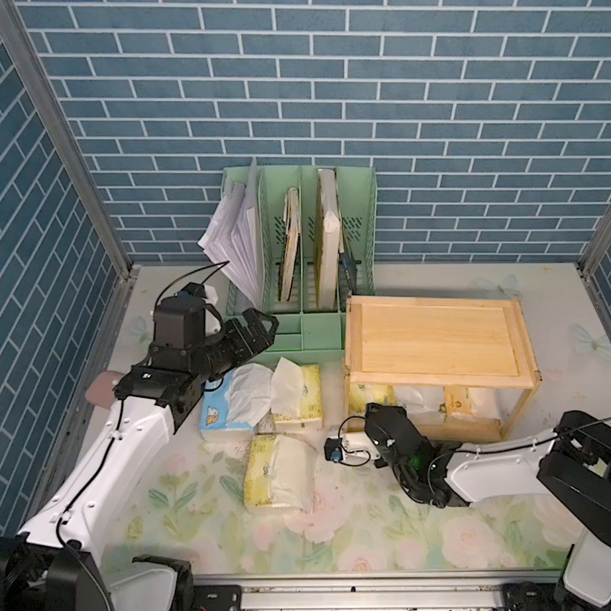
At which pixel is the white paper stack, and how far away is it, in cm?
(232, 236), 92.3 cm
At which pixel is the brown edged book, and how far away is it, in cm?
(293, 236), 101.1 cm
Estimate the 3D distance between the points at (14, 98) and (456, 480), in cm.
96.9
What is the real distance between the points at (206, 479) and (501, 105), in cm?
90.4
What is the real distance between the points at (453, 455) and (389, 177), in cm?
63.0
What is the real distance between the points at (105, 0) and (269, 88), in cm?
29.6
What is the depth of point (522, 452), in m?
0.559
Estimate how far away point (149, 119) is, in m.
0.975
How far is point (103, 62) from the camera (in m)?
0.884
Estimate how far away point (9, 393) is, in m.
0.838
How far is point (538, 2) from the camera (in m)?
0.813
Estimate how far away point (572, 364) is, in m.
1.062
